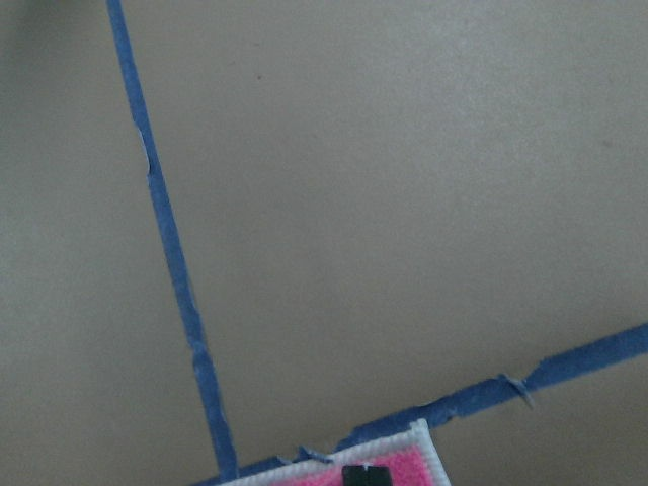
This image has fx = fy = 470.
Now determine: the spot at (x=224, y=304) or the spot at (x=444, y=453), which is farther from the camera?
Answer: the spot at (x=224, y=304)
